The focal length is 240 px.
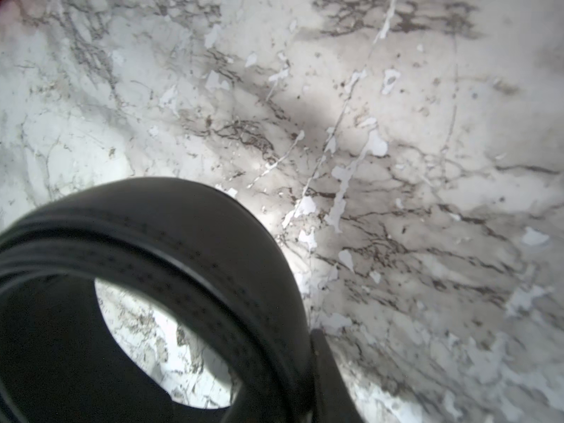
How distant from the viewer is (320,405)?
6.3 centimetres

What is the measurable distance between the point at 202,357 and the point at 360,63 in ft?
0.55

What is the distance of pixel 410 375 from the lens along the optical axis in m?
0.10

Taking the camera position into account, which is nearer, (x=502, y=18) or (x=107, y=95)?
(x=502, y=18)

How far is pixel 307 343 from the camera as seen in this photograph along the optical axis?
2.82 inches

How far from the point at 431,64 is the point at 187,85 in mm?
127

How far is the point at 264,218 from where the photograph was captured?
123 mm

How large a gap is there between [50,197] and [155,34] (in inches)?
6.22

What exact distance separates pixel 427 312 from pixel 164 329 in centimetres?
15.0

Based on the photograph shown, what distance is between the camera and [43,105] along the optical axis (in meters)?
0.20

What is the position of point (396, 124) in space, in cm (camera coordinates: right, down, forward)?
(4.8, -3.4, 9.8)

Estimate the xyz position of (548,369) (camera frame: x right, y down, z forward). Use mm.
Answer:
(93, 51, 81)

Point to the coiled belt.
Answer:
(164, 234)

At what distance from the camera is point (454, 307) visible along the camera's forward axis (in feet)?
0.30

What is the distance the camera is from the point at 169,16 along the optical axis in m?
0.15

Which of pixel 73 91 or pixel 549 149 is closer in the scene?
pixel 549 149

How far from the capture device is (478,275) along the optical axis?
0.290 feet
